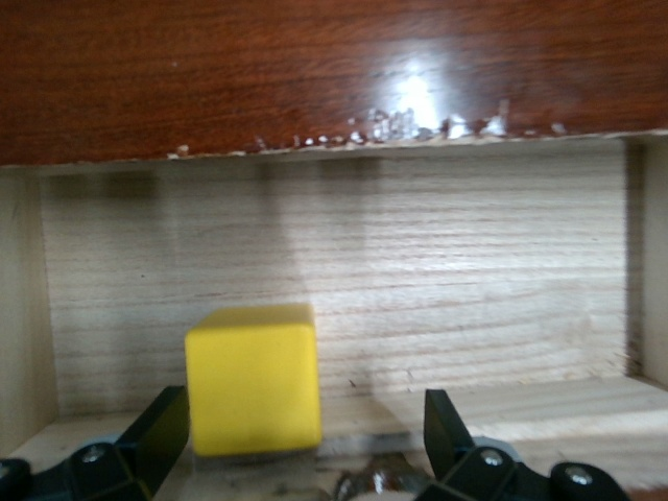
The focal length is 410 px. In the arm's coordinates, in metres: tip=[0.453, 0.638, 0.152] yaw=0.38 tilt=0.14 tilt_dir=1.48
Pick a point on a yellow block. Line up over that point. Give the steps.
Yellow block: at (253, 379)
Spot straight below the gripper: (310, 399)
Error right in the picture ≈ -0.022 m
Error up in the picture ≈ 0.012 m
Picture right, in the arm's axes = (cos(yaw), sin(yaw)) = (cos(0.38), sin(0.38)) = (0.929, 0.371)
Picture up, in the arm's axes = (-sin(yaw), cos(yaw)) = (-0.371, 0.929)
Move = error right × picture right + error up × picture up = -0.022 × (0.929, 0.371) + 0.012 × (-0.371, 0.929) = (-0.025, 0.003) m
Target = tip + move = (0.453, 0.638) + (-0.025, 0.003) = (0.428, 0.641) m
Distance to move = √((-0.025)² + 0.003²) = 0.025 m
Lined up to begin with (within 0.02 m)? 0.025 ≥ 0.02, so no
